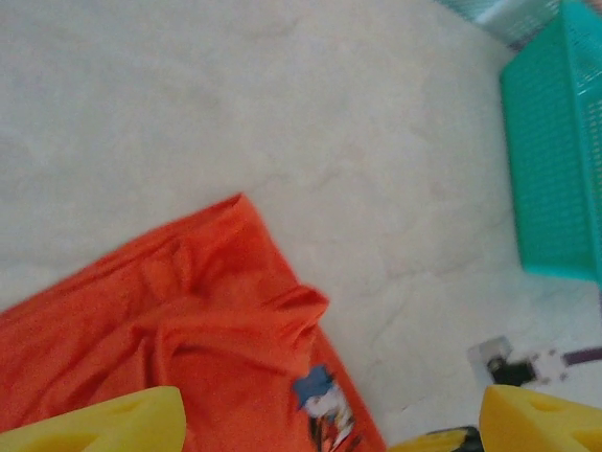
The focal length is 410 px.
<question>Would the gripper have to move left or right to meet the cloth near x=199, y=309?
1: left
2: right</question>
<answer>1</answer>
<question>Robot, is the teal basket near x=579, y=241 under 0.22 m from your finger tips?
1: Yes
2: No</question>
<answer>2</answer>
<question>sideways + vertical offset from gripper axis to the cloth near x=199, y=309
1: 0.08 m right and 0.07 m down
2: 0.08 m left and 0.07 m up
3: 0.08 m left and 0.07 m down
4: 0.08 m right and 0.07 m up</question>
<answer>3</answer>
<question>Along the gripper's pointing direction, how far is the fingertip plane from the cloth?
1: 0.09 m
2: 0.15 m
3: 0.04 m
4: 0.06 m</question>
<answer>2</answer>
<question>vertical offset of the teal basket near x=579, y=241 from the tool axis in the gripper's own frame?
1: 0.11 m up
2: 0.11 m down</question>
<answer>2</answer>
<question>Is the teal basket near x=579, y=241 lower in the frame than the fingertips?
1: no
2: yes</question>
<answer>1</answer>
